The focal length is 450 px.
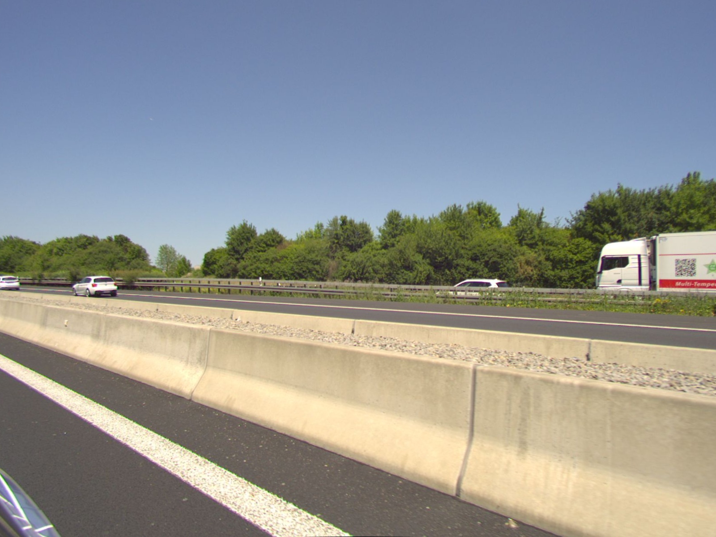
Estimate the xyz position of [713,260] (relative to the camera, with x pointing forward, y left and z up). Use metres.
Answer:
(21.16, -16.93, 0.39)

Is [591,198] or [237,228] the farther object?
[237,228]

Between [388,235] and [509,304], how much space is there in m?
42.7

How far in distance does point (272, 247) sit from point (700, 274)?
59956 millimetres

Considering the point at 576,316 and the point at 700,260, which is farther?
the point at 700,260

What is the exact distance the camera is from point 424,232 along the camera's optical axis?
56.3 m

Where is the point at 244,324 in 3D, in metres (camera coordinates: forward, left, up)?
(8.67, 2.21, -1.06)

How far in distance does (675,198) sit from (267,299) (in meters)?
40.9

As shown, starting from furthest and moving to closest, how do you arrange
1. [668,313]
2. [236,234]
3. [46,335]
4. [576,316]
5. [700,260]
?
[236,234] > [700,260] > [668,313] > [576,316] > [46,335]

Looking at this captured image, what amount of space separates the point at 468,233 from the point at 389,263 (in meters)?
10.5

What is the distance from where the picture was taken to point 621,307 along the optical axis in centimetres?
1726

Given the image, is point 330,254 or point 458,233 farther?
point 330,254

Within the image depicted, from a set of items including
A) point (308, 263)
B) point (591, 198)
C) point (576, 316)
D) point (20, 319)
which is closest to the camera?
point (20, 319)

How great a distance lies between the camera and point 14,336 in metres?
10.7

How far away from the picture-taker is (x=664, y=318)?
13479 mm

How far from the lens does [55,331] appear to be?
30.1 feet

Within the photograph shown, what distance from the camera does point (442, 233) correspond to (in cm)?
5451

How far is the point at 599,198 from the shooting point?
47071 mm

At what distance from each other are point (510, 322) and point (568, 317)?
101 inches

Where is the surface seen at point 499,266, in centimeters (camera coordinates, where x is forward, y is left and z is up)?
(4984, -1580, 18)

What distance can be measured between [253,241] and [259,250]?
154 inches

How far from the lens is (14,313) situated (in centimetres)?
1152

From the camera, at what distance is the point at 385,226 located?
62.8 meters
